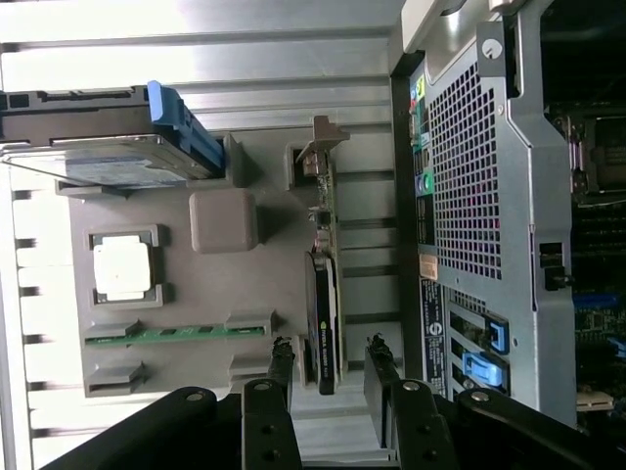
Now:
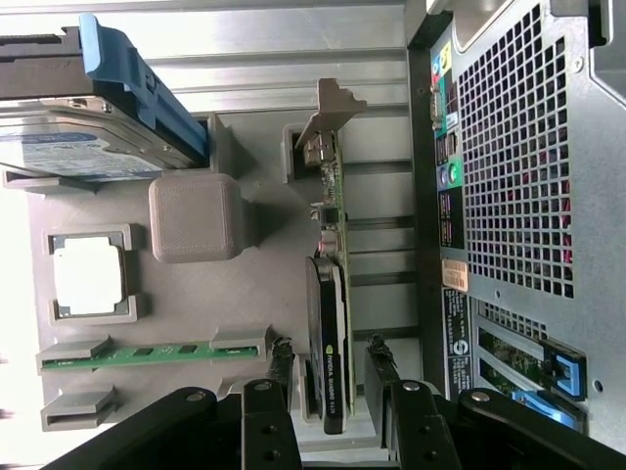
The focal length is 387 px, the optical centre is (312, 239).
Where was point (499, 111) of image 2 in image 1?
[456, 135]
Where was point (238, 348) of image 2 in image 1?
[248, 328]
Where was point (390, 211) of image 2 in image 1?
[377, 213]
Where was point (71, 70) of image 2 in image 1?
[138, 116]
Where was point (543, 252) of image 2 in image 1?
[484, 246]
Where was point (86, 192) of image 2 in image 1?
[119, 197]
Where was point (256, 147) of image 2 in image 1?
[263, 159]
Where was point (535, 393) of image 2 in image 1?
[479, 353]
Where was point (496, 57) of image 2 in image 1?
[454, 93]
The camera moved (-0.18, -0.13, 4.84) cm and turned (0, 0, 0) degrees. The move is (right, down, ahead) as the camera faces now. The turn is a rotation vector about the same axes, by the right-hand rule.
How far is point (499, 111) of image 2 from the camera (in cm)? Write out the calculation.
Same point in image 1: (456, 135)
Lens distortion: small
With the camera's turn undone = (456, 135) rotated by (0, 0, 0) degrees = (456, 135)
Shift in x = 456 − 499 = -43 px
Pixels from centre = 456 − 312 = 144 px
Depth = (focal length × move right − pixels from centre × move ahead) / shift = (387 × (-0.18) − 144 × 4.84) / (-43) = (-69.66 − 696.96) / (-43) = -766.62 / (-43) = 17.8 cm
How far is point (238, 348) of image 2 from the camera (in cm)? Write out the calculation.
Same point in image 1: (248, 328)
Lens distortion: small
With the camera's turn undone = (248, 328) rotated by (0, 0, 0) degrees = (248, 328)
Shift in y = 328 − 348 = -20 px
Pixels from centre = 328 − 239 = 89 px
Depth = (focal length × move down − pixels from centre × move ahead) / shift = (387 × (-0.13) − 89 × 4.84) / (-20) = (-50.31 − 430.76) / (-20) = -481.07 / (-20) = 24.1 cm
